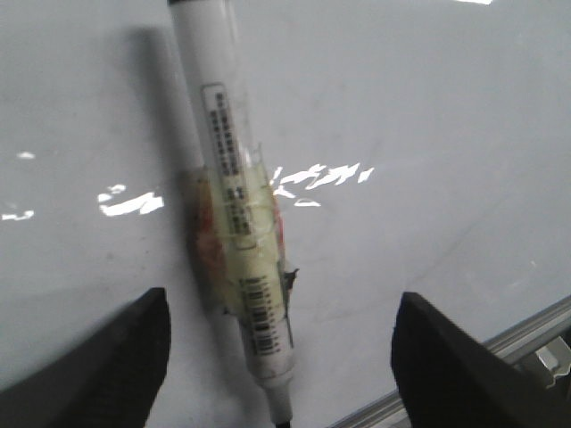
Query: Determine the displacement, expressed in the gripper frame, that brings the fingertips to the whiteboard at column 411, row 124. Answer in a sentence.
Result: Move 2.2 inches to the right, 1.3 inches up and 3.6 inches forward.
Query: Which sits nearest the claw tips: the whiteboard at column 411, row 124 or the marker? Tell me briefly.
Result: The marker is the nearer one.
